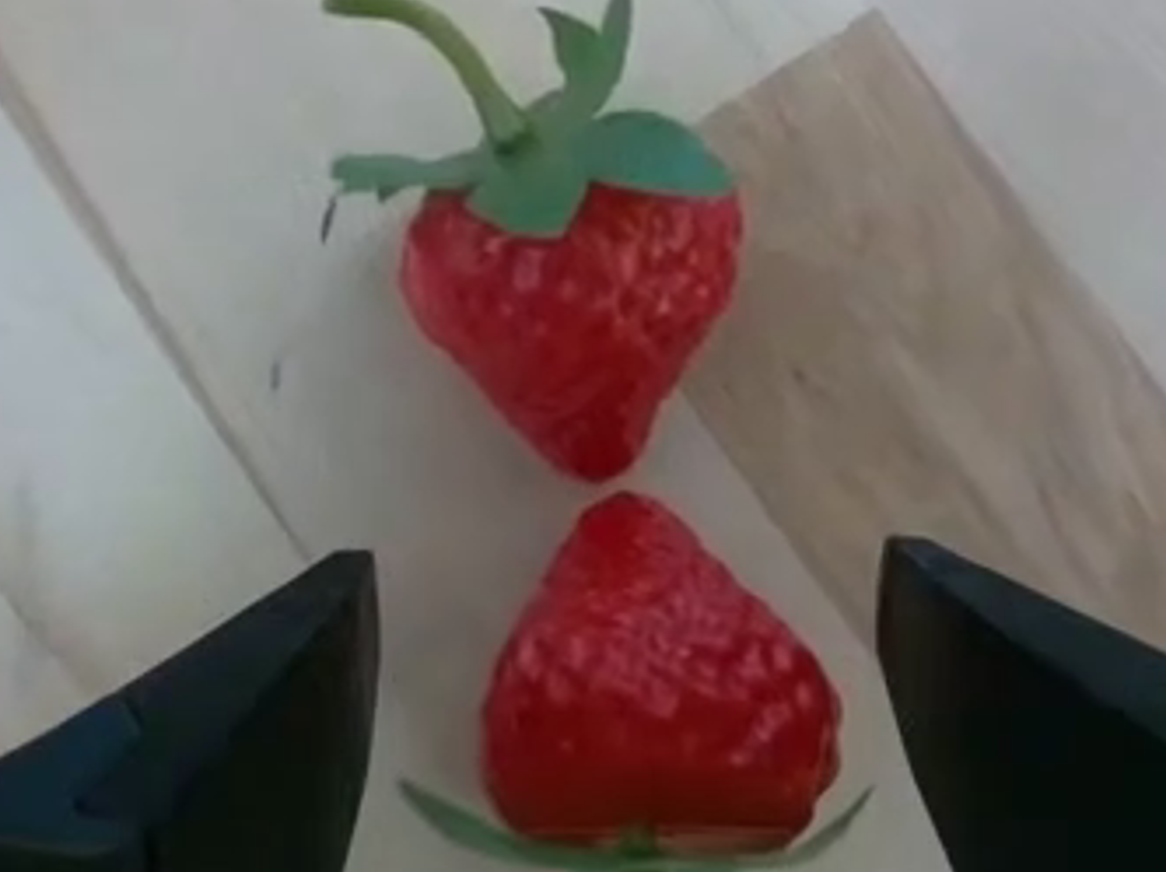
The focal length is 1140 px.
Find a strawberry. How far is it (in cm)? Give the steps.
Pixel: (656, 674)
Endpoints: (514, 634), (775, 868)
Size in pixels = √((775 - 514)² + (868 - 634)²) = 351 px
Real size ≈ 2.9 cm
Depth = focal length · real size / size in pixels = 1140 · 2.9 / 351 = 9.4 cm
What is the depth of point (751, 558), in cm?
12.2
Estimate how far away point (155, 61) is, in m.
0.127
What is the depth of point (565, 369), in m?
0.101
